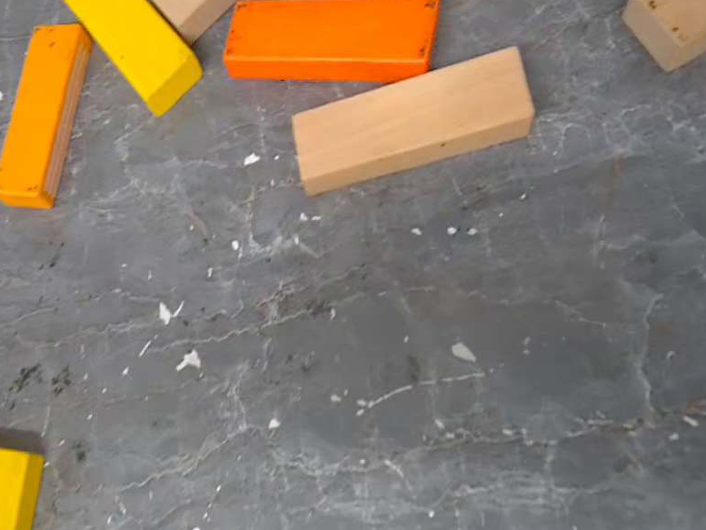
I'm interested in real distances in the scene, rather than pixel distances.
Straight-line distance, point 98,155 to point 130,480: 5.9 inches.
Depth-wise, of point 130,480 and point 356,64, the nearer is point 130,480.
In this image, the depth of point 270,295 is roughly 10.2 inches.
